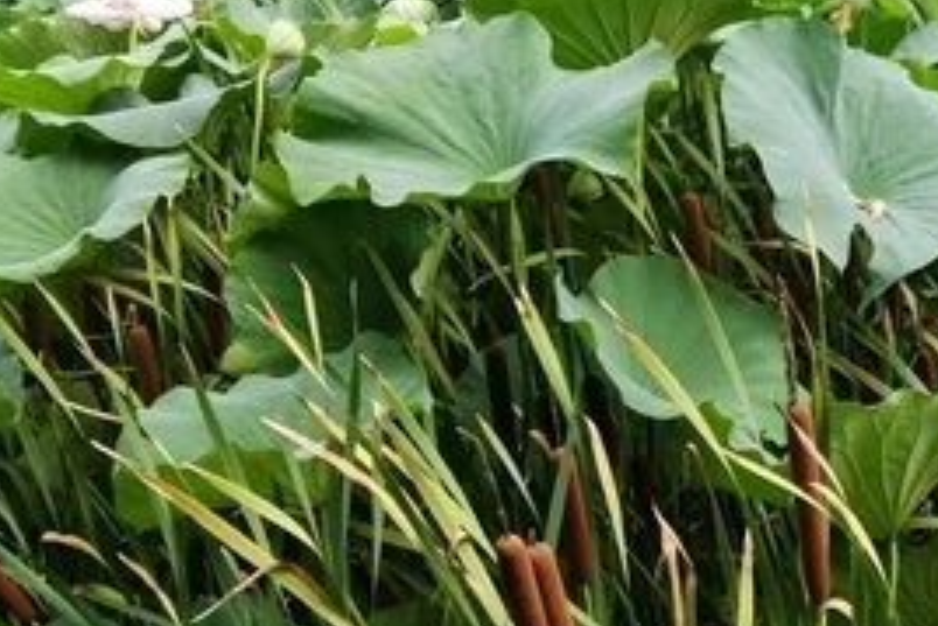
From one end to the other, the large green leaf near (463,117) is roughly 36 cm.
